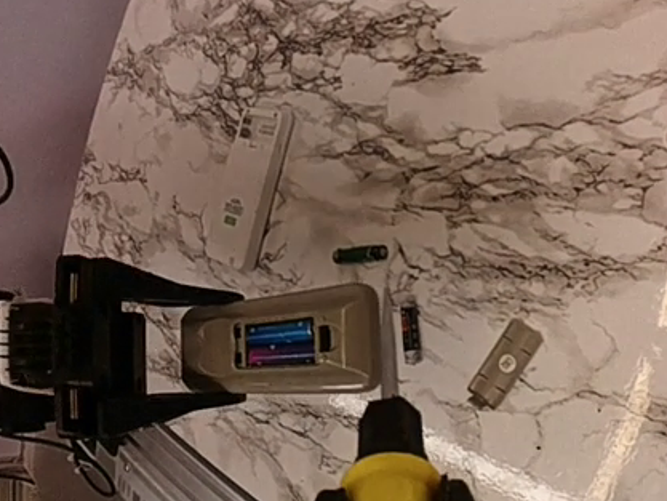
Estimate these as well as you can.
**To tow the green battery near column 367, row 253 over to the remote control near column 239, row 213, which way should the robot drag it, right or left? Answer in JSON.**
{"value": "left"}

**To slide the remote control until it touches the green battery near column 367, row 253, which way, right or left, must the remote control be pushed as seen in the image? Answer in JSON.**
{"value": "right"}

